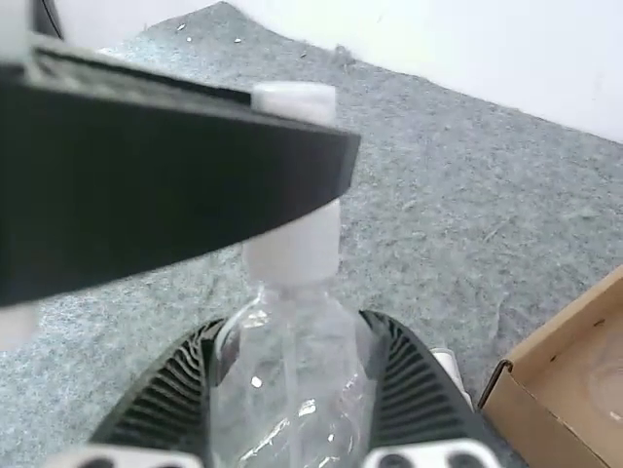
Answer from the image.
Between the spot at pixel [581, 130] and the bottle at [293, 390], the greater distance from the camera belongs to the spot at pixel [581, 130].
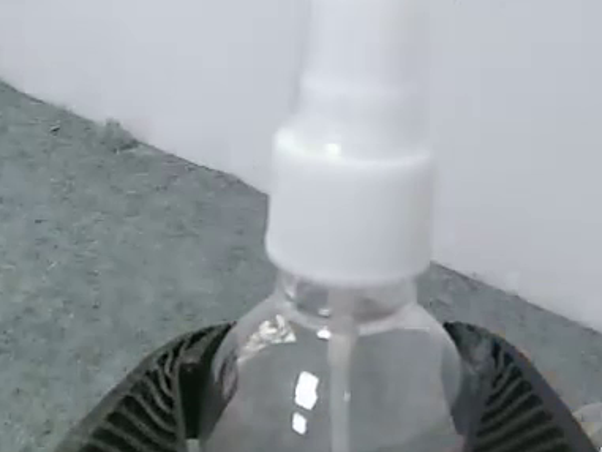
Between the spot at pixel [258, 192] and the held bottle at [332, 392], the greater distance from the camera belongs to the spot at pixel [258, 192].
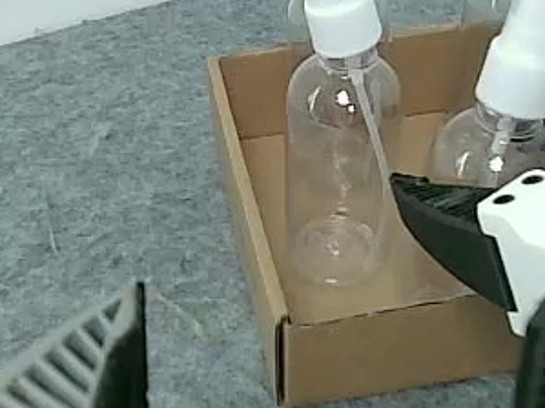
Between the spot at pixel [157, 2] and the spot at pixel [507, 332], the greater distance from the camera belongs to the spot at pixel [157, 2].
